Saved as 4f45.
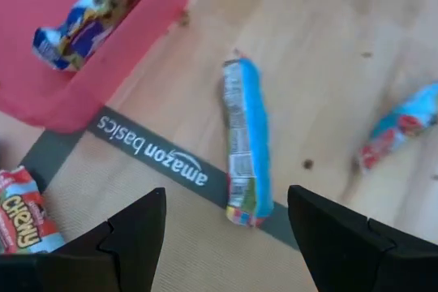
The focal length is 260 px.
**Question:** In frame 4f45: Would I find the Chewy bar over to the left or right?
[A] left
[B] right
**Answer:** [A]

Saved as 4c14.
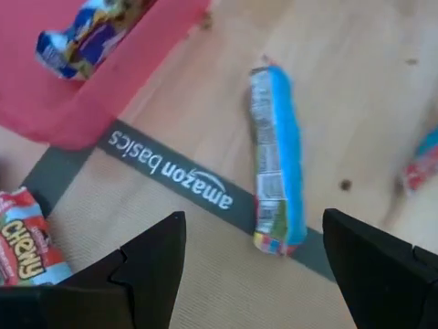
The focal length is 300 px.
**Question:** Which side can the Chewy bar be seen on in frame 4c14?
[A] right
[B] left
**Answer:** [B]

